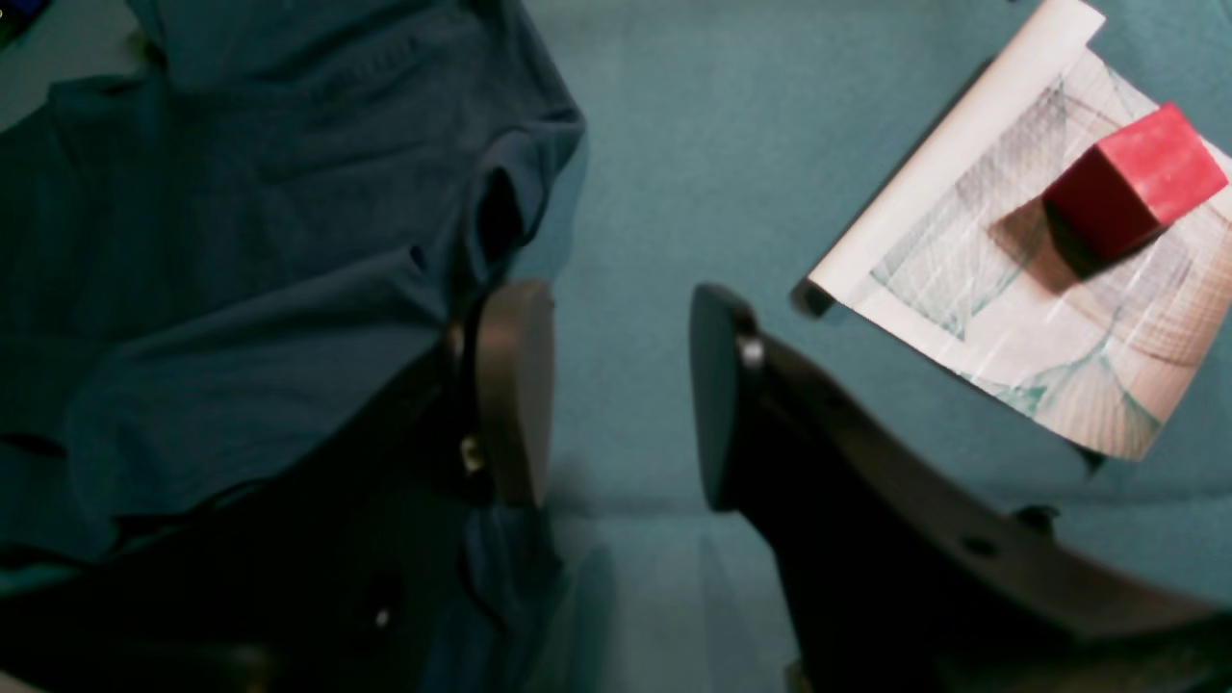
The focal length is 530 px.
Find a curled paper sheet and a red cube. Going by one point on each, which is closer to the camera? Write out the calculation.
Curled paper sheet: at (1011, 290), depth ≈ 17.7 cm
Red cube: at (1137, 183), depth ≈ 15.1 cm
Compare the depths: 15.1 < 17.7
Closer: red cube
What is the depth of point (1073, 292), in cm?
17.3
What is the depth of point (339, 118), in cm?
25.5
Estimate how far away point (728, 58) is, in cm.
21.9
